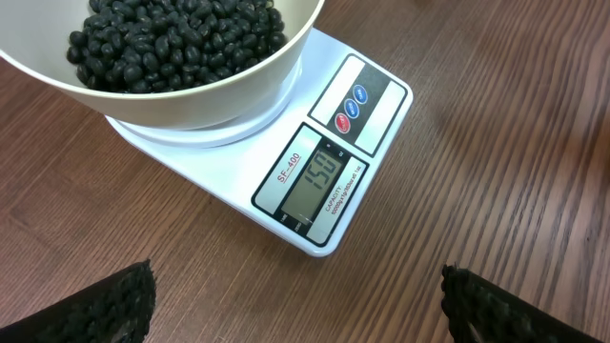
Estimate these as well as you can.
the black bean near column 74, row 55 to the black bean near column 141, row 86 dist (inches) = 1.8
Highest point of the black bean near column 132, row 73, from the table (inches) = 2.5
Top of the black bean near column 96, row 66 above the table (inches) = 2.3
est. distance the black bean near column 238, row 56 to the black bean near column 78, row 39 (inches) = 3.7
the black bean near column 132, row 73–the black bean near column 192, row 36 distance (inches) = 1.6
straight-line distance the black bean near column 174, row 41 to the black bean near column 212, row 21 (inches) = 1.0
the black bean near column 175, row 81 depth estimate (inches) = 7.1
